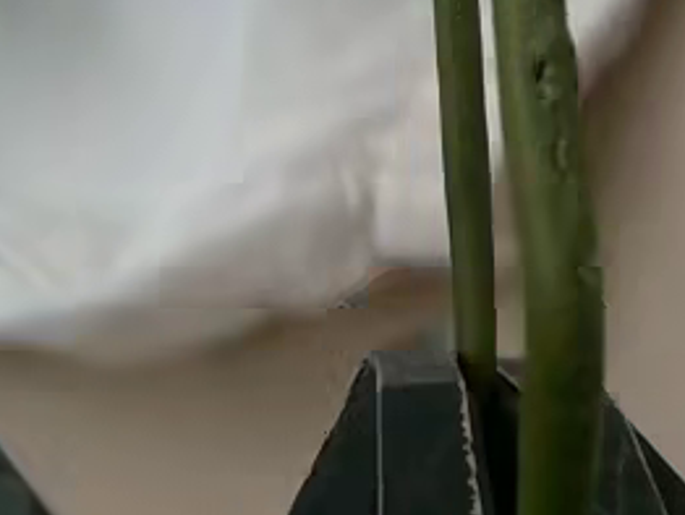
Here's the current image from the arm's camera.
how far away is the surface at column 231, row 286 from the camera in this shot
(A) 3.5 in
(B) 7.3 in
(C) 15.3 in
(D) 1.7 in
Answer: B
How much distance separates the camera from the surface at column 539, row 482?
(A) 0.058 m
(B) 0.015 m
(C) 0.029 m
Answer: A
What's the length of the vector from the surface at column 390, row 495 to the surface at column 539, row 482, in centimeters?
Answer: 1.2 cm
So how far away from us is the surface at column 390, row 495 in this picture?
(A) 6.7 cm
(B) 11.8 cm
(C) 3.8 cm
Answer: A
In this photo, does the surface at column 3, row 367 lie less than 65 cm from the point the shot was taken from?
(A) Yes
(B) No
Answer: A
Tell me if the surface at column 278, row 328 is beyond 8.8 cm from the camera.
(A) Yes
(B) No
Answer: A
